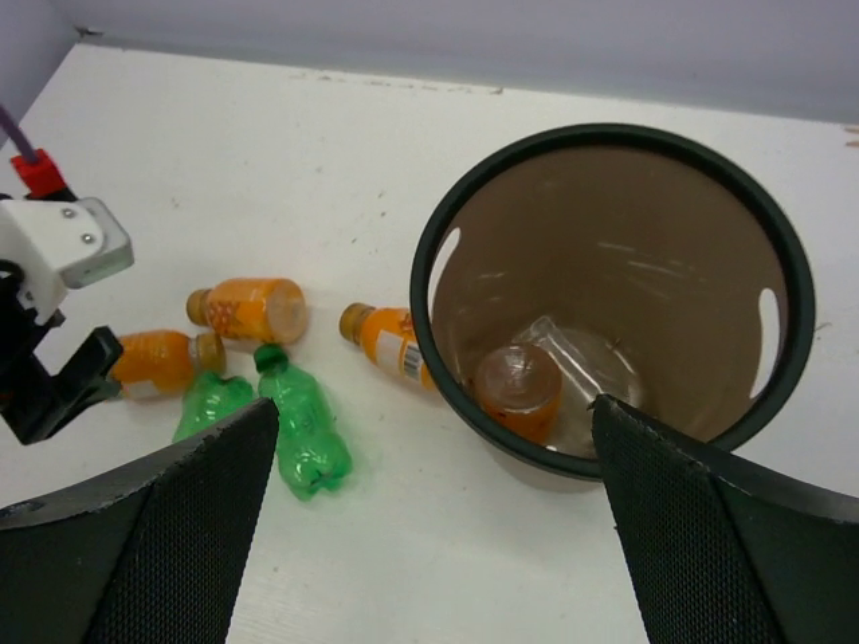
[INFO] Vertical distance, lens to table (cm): 48.7
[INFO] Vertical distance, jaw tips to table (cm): 34.3
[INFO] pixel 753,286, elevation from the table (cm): 21.4
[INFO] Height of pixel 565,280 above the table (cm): 11.0
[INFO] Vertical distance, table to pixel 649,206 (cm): 20.3
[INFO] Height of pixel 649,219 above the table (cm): 19.3
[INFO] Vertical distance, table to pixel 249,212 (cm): 0.0
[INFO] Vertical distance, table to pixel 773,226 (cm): 24.6
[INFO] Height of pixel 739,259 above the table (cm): 21.5
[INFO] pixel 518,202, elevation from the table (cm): 21.0
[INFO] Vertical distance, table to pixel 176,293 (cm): 0.0
